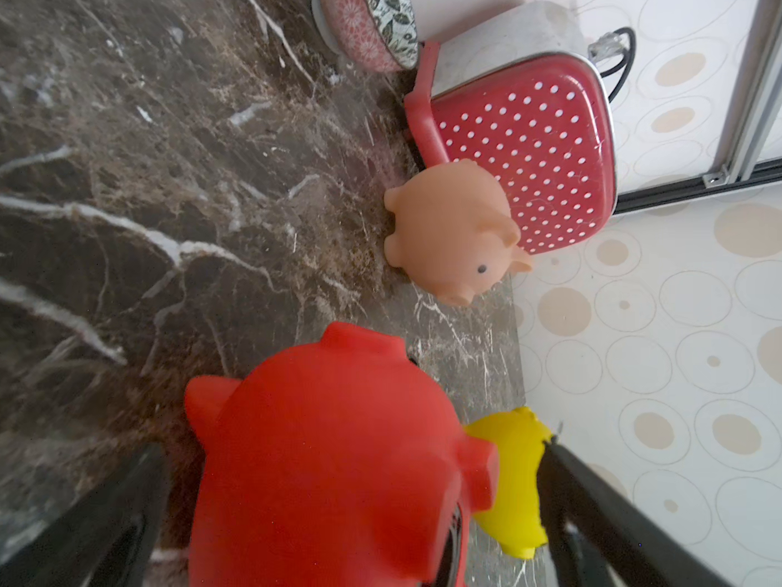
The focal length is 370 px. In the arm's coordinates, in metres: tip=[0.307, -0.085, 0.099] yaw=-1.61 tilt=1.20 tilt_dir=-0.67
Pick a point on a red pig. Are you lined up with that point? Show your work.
Red pig: pixel (331, 456)
Spot straight below the gripper: (285, 459)
Error right in the image ≈ 0.007 m
Error up in the image ≈ 0.001 m
Image right, in the arm's axes = (cos(yaw), sin(yaw)) = (cos(-1.61), sin(-1.61)) = (-0.039, -0.999)
Image up, in the arm's axes = (-sin(yaw), cos(yaw)) = (0.999, -0.039)
Move = error right · image right + error up · image up = 0.007 · (-0.039, -0.999) + 0.001 · (0.999, -0.039) = (0.001, -0.007) m
New position = tip + move = (0.307, -0.085) + (0.001, -0.007) = (0.308, -0.092) m
Length of the move = √(0.001² + (-0.007)²) = 0.007 m
Lined up (within 0.02 m)? 0.007 < 0.02, so yes
